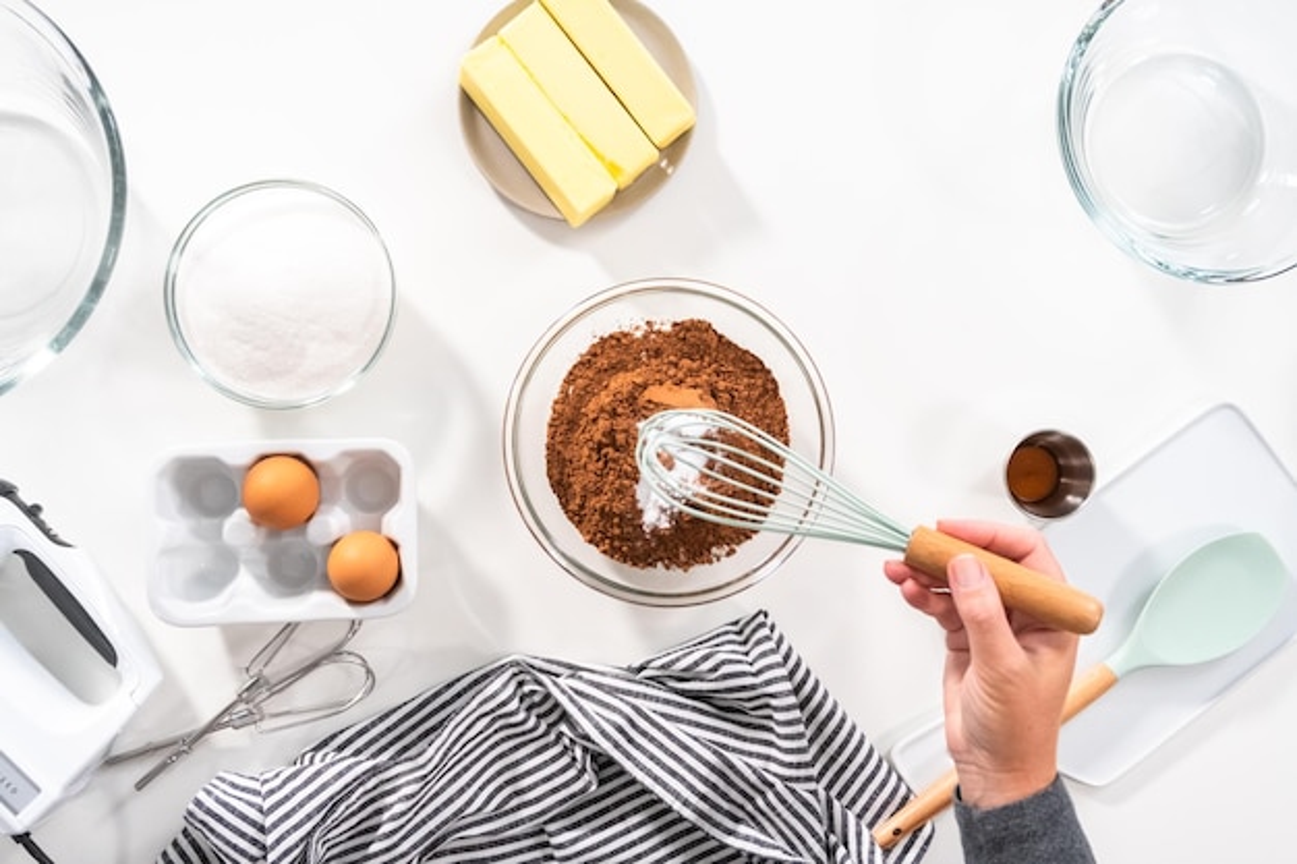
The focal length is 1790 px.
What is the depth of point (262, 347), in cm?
102.5
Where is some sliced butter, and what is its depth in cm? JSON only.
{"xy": [535, 131], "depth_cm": 104.3}
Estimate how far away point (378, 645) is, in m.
1.09
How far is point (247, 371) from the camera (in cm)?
103.0
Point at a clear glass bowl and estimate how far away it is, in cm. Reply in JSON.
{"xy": [545, 392], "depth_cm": 107.0}
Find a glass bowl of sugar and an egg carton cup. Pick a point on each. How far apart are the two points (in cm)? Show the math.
Glass bowl of sugar: pixel (280, 293), depth ≈ 102.1 cm
Egg carton cup: pixel (270, 558), depth ≈ 102.8 cm
Gap across the image ≈ 15.2 cm
Depth gap = 102.8 − 102.1 = 0.7 cm
Distance = √(gap across the image² + depth gap²) = √(15.2² + 0.7²) = 15.2 cm
